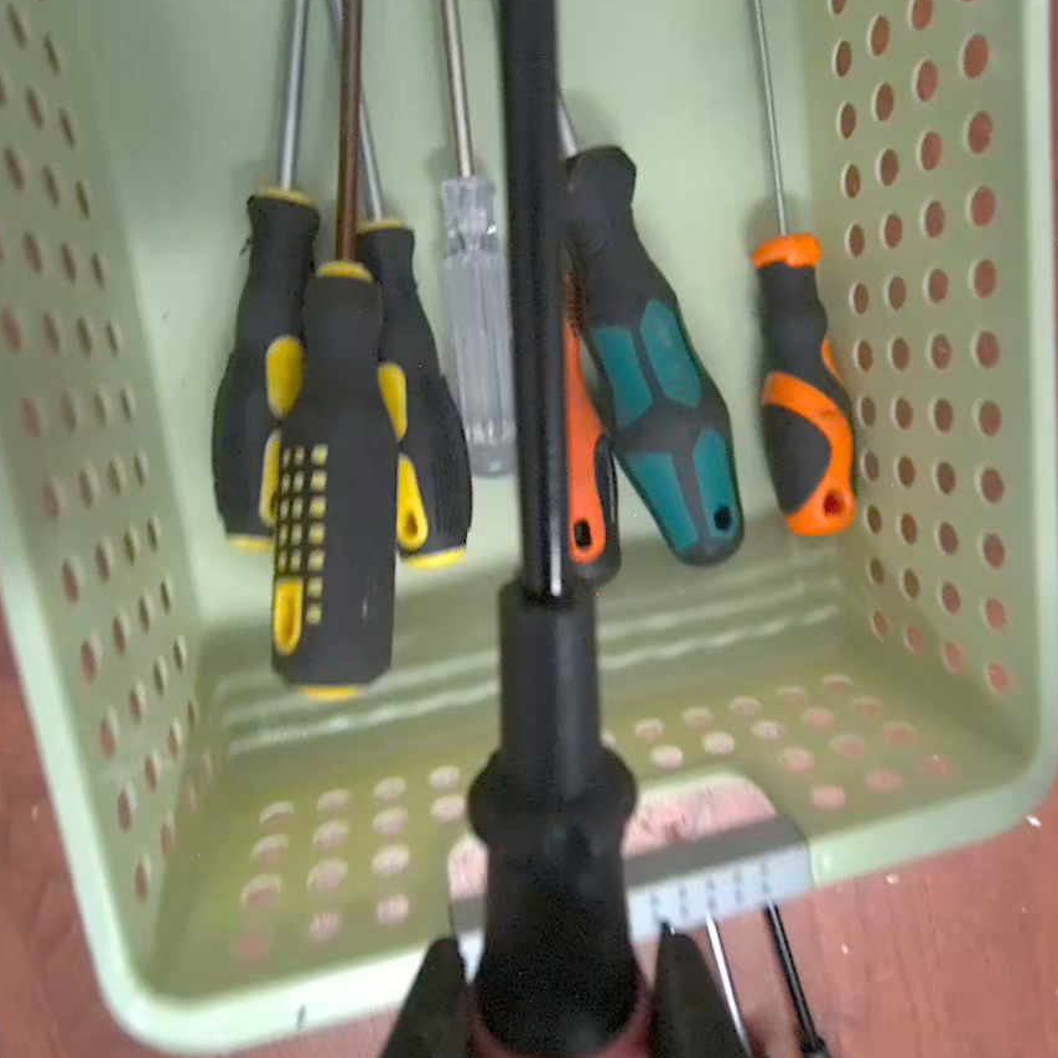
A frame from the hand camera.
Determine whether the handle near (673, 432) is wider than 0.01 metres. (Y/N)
Y
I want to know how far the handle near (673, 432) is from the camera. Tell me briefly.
It's 0.22 metres away.
